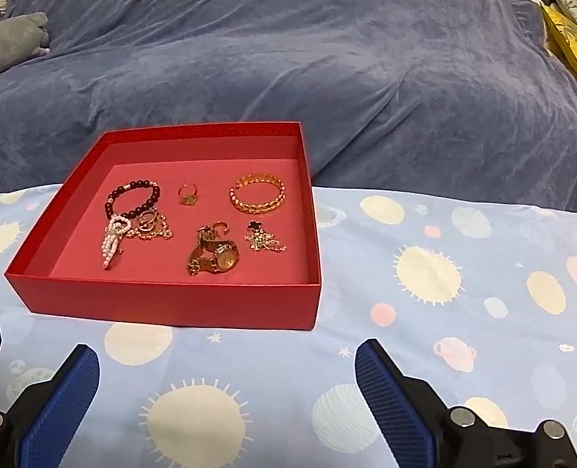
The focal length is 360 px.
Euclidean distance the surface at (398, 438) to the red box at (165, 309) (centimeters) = 19.5
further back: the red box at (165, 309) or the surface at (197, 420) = red box at (165, 309)
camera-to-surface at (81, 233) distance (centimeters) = 32.0
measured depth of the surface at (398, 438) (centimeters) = 7.7
